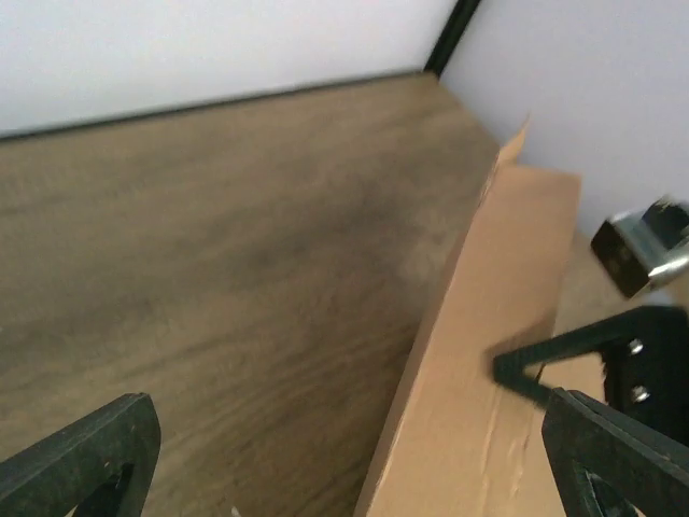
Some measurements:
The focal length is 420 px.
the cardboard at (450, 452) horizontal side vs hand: right
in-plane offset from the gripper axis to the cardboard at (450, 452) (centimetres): right: 4.8, down: 9.4
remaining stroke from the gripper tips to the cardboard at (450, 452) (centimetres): 7.1
